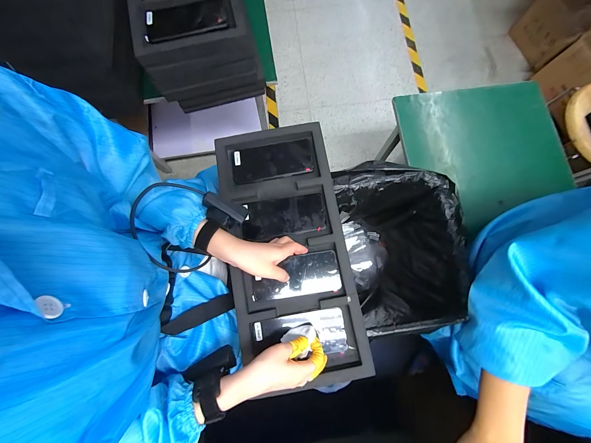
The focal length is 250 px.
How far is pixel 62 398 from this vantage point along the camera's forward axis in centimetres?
19.5

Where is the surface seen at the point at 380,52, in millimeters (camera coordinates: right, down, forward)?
(437, -865, 1278)

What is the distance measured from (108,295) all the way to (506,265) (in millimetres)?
476

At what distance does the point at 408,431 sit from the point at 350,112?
1.306 m

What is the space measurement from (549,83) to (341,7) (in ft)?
3.491

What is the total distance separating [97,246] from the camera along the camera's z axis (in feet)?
0.761

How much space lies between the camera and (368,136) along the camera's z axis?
115.9 cm

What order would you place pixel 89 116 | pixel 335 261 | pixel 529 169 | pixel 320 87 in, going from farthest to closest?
1. pixel 320 87
2. pixel 529 169
3. pixel 335 261
4. pixel 89 116

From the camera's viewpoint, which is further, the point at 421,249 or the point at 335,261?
the point at 421,249

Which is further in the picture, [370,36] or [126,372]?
[370,36]

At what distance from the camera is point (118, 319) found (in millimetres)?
246

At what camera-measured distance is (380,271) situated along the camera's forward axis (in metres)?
0.880

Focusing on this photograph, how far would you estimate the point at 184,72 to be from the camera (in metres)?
0.536

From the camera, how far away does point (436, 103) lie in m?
0.674

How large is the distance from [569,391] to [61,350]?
67.8cm

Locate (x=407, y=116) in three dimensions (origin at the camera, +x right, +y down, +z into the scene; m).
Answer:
(0.295, -0.277, 0.659)

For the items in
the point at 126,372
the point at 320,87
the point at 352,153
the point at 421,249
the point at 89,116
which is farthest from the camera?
the point at 320,87

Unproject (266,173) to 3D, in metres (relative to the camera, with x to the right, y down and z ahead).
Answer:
(-0.060, -0.097, 0.505)

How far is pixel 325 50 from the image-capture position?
1.325 m

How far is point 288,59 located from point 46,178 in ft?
4.483

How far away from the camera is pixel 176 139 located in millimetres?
1041

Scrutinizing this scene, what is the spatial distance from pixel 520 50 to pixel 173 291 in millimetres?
1799

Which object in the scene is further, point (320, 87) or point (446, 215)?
point (320, 87)
